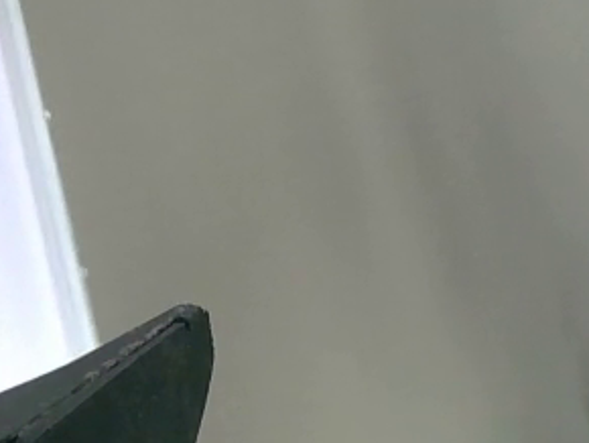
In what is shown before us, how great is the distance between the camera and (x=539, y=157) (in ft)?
1.128

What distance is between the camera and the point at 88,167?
47.5cm

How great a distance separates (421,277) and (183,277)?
0.449 feet

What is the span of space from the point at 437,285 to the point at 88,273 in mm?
212

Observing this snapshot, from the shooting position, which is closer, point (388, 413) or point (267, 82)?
point (388, 413)

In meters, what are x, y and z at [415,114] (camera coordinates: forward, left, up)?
(0.374, -0.058, 0.051)

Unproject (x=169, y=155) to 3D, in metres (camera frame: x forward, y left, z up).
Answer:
(0.446, 0.065, 0.036)

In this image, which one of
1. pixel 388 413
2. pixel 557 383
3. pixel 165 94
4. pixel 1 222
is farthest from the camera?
pixel 1 222

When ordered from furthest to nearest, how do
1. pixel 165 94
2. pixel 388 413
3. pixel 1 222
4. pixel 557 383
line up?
pixel 1 222 → pixel 165 94 → pixel 388 413 → pixel 557 383

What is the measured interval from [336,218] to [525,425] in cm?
13.4

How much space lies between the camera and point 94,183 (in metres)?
0.472

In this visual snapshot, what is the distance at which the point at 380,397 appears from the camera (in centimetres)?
38.4

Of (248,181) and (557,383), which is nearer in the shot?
(557,383)

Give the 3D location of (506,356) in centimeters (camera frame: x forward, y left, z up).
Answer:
(35.2, -9.7, -6.2)

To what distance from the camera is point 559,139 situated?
0.339 meters

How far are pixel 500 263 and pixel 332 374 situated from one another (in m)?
0.104

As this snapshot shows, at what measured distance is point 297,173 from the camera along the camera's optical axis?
40.6cm

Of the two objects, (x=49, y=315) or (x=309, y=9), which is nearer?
(x=309, y=9)

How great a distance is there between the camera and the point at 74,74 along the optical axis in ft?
1.573

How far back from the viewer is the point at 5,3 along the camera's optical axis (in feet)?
1.750

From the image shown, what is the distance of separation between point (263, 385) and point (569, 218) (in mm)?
180

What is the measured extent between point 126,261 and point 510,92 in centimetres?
23.3

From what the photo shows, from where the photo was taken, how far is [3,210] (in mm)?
524
